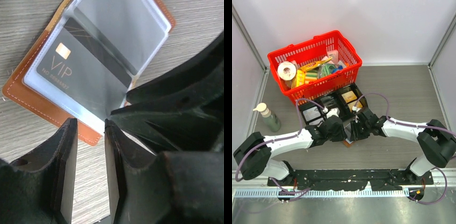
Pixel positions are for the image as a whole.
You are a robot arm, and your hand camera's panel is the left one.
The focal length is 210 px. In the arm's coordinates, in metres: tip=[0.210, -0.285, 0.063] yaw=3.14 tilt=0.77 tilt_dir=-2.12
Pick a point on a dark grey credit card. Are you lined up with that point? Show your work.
Dark grey credit card: at (80, 70)
Spot straight below the gripper: (75, 112)
Error right in the image ≈ 0.005 m
Error up in the image ≈ 0.035 m
Image right, in the arm's axes = (cos(yaw), sin(yaw)) = (cos(3.14), sin(3.14)) = (-1.000, 0.002)
Image up, in the arm's axes = (-sin(yaw), cos(yaw)) = (-0.002, -1.000)
Move = error right × image right + error up × image up = 0.005 × (-1.000, 0.002) + 0.035 × (-0.002, -1.000) = (-0.005, -0.035) m
Goal = tip + move = (0.210, -0.285) + (-0.005, -0.035) = (0.205, -0.320) m
Length of the move = √((-0.005)² + (-0.035)²) = 0.035 m
Lined up (within 0.02 m)? 0.035 ≥ 0.02, so no
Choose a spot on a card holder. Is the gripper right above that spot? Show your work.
Card holder: at (25, 94)
Spot straight below the gripper: (75, 112)
Error right in the image ≈ -0.038 m
Error up in the image ≈ 0.018 m
Image right, in the arm's axes = (cos(yaw), sin(yaw)) = (cos(3.14), sin(3.14)) = (-1.000, 0.002)
Image up, in the arm's axes = (-sin(yaw), cos(yaw)) = (-0.002, -1.000)
Move = error right × image right + error up × image up = -0.038 × (-1.000, 0.002) + 0.018 × (-0.002, -1.000) = (0.038, -0.018) m
Goal = tip + move = (0.210, -0.285) + (0.038, -0.018) = (0.248, -0.303) m
Length of the move = √(0.038² + (-0.018)²) = 0.042 m
Lined up (within 0.02 m)? 0.042 ≥ 0.02, so no
